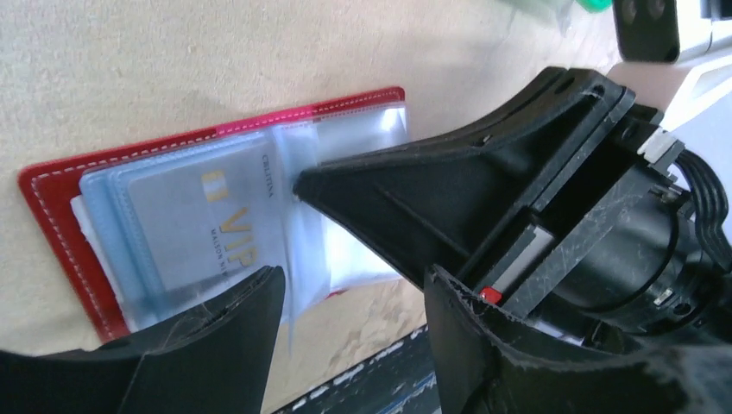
how far past pixel 19,262 is the grey VIP card at 206,225, depth-wise
The grey VIP card at 206,225 sits 1.3 inches further back.

Which is further into the scene, pixel 445,373 or pixel 497,18?
pixel 497,18

Going by depth from the camera, is pixel 100,264 the nearer one relative to pixel 421,325? True or false?
True

Could you estimate how far pixel 626,205 is from the camera?
It's 4.7 inches away.

In the actual world, pixel 445,373 is how far from the grey VIP card at 206,225?
Just about 4.0 inches.

Give me the range from the camera to pixel 199,135.
Its depth is about 5.3 inches.

